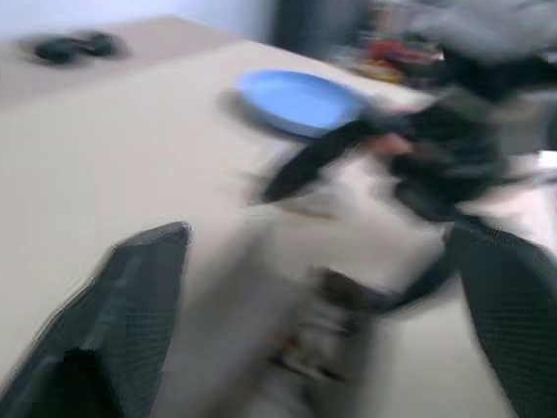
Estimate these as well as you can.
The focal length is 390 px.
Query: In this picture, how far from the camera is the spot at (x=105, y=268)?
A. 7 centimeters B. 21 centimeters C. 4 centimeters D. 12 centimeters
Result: A. 7 centimeters
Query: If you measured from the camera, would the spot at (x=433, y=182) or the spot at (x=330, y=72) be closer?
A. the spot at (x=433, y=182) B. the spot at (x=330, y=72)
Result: A. the spot at (x=433, y=182)
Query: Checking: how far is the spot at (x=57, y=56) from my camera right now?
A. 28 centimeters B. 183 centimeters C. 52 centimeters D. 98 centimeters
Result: C. 52 centimeters
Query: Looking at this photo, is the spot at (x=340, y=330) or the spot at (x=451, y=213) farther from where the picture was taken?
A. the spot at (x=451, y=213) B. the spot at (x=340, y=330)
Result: B. the spot at (x=340, y=330)
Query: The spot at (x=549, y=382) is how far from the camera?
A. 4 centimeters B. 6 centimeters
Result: B. 6 centimeters
